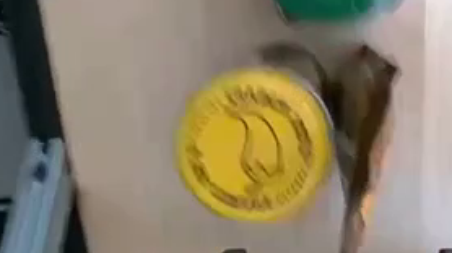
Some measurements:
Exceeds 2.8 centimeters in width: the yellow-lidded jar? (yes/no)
yes
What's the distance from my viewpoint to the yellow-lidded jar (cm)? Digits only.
16.2
